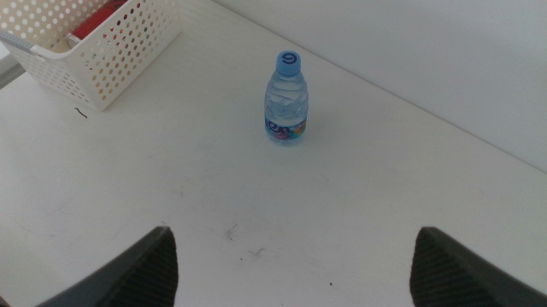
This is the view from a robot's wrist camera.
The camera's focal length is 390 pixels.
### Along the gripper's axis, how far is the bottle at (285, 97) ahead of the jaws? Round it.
about 43 centimetres

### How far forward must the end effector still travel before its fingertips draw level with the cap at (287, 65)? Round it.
about 41 centimetres

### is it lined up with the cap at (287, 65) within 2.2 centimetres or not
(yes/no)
yes

